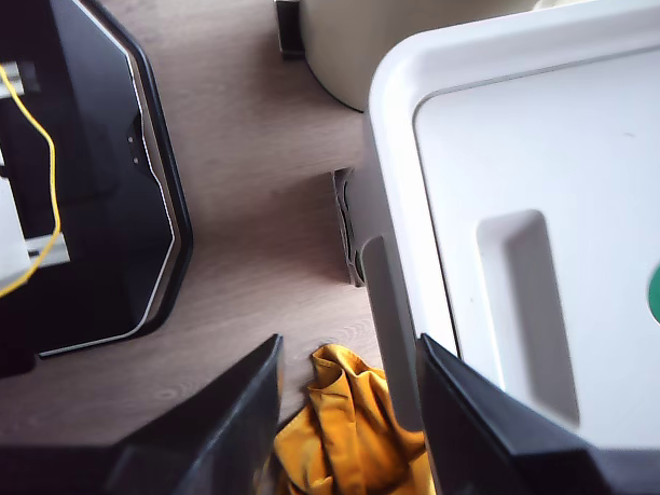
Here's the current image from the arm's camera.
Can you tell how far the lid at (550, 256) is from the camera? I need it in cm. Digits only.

21.4

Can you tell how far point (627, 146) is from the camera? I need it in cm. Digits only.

21.2

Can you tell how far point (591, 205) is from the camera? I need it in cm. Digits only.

21.3

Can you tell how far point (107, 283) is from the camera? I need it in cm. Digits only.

72.2

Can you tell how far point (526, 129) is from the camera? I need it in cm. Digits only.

20.8

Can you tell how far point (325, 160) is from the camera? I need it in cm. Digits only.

85.3

